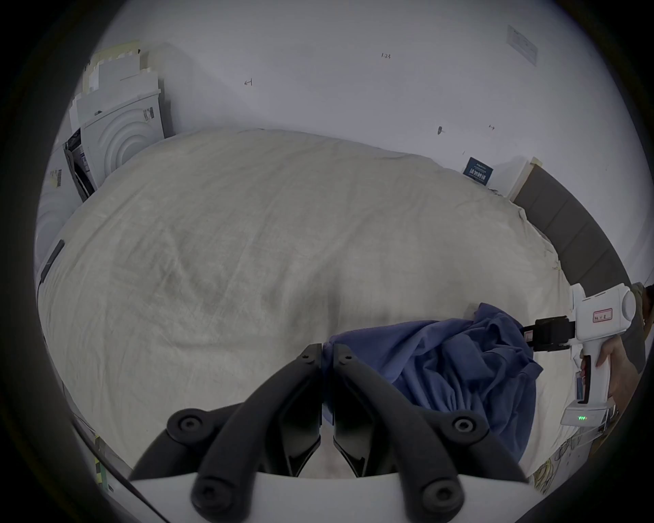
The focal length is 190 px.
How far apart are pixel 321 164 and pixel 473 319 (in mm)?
524

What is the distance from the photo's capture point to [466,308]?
26.4 centimetres

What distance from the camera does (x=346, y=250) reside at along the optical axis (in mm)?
302

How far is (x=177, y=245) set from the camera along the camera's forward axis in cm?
26.1

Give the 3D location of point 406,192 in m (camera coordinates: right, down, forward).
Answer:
(0.215, -0.191, 0.476)

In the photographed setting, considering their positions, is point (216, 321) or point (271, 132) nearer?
point (216, 321)

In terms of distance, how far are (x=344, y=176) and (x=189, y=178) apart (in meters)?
0.416

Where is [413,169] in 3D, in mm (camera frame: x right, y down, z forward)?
(318, -343, 618)

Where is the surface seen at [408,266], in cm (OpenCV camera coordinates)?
(13.3, 0.6, 30.1)

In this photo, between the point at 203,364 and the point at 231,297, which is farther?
the point at 231,297

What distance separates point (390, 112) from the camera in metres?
0.693

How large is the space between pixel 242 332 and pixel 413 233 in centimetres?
34.5

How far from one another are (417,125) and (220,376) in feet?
3.594

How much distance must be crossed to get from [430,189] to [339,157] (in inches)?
12.07

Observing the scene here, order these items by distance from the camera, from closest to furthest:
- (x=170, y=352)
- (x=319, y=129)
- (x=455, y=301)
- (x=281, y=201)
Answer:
(x=170, y=352) → (x=455, y=301) → (x=281, y=201) → (x=319, y=129)

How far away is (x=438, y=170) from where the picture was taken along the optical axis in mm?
686

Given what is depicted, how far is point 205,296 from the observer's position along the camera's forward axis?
0.220 meters

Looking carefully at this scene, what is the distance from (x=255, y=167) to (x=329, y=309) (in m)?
0.423

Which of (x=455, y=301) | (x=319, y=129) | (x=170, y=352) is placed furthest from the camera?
(x=319, y=129)

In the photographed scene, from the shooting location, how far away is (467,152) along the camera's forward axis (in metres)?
0.721

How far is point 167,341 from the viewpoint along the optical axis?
17.2cm

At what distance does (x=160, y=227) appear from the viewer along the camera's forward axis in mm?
278

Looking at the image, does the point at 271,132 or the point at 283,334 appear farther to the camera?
the point at 271,132
